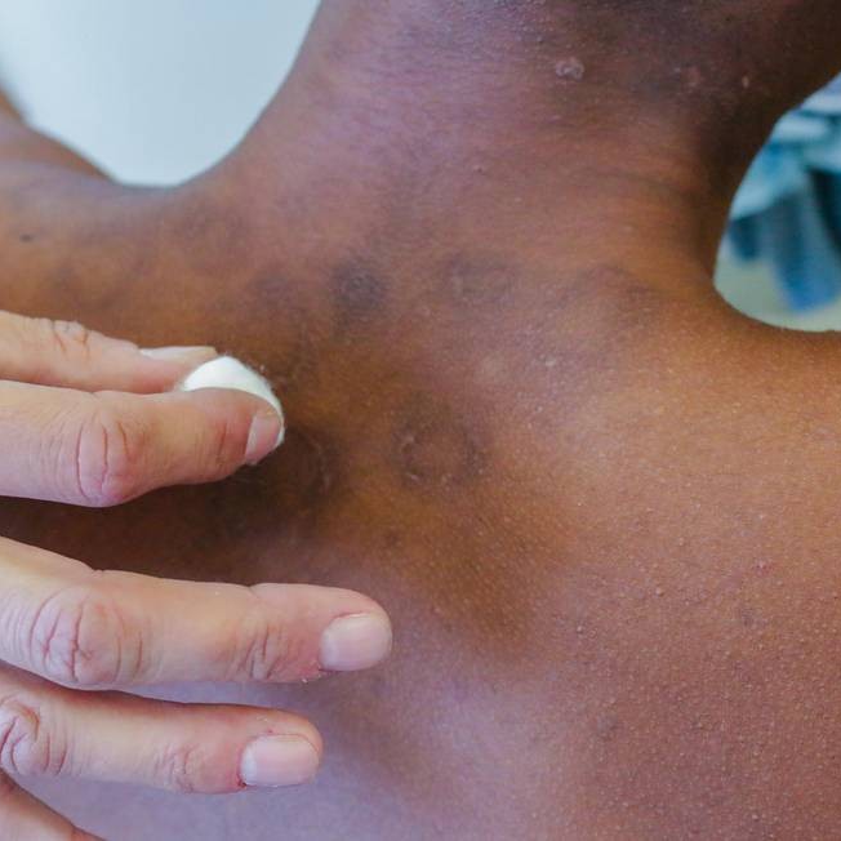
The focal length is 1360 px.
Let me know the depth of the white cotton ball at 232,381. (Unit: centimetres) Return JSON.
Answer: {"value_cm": 24.3}
